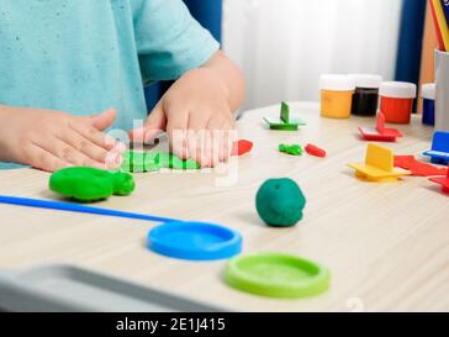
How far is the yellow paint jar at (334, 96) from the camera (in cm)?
116.8
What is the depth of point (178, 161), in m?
0.922
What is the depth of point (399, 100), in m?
1.149
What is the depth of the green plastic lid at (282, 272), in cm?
68.6
